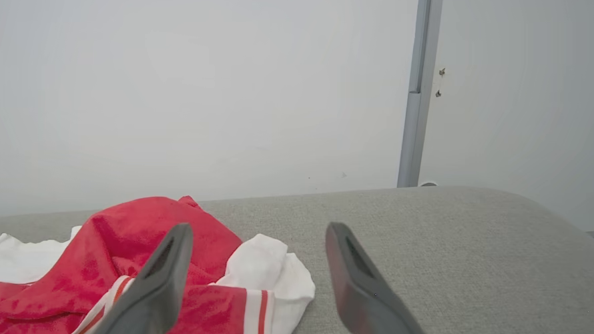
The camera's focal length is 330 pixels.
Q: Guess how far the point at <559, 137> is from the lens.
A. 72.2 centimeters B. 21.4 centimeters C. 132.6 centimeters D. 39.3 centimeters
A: A
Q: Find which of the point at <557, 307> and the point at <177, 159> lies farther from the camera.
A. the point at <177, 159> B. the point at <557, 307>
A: A
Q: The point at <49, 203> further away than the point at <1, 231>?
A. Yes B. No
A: A
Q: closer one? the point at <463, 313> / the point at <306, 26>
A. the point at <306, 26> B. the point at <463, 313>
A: B
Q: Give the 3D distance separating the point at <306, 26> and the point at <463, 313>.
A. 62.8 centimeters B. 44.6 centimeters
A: B
